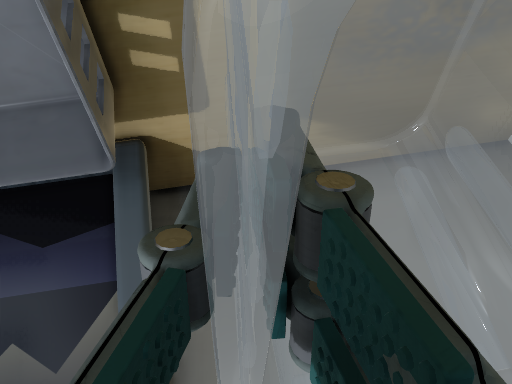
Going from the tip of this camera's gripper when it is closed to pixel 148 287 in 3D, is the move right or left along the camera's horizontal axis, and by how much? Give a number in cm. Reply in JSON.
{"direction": "left", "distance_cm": 1.8}

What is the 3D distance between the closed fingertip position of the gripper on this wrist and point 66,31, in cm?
14.4

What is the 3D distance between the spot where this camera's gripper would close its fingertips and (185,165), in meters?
0.24

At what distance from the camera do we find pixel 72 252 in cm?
30.4

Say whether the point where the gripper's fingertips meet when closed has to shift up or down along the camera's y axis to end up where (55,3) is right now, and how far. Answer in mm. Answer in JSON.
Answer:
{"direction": "up", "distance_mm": 83}

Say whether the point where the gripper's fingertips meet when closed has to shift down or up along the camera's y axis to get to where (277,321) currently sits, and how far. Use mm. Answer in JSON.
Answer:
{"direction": "down", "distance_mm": 29}

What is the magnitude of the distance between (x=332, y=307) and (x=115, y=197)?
0.26m

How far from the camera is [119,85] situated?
0.972 feet

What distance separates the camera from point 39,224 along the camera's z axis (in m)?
0.31

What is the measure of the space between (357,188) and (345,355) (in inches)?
1.23

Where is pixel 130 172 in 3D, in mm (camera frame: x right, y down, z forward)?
(-86, -13, 317)

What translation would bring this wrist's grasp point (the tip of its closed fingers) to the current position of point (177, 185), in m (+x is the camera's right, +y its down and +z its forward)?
(-0.064, -0.008, 0.255)

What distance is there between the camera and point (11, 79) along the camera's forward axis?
0.907ft

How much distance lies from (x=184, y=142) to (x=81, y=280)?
0.12 meters

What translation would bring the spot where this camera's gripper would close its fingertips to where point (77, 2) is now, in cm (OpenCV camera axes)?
(-9.1, -10.0, 10.7)

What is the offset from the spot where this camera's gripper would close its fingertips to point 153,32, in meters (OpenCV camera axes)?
(-0.059, -0.096, 0.139)

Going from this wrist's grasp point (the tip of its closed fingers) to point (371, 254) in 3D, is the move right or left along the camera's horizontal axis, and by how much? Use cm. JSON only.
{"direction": "right", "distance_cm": 1.9}

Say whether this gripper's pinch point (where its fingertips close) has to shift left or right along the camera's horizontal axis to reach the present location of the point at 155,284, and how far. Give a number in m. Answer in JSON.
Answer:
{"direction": "left", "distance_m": 0.017}

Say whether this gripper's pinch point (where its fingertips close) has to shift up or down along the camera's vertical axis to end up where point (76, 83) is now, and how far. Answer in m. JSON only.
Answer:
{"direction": "up", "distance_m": 0.052}

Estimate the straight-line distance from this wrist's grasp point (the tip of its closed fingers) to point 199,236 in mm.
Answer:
37
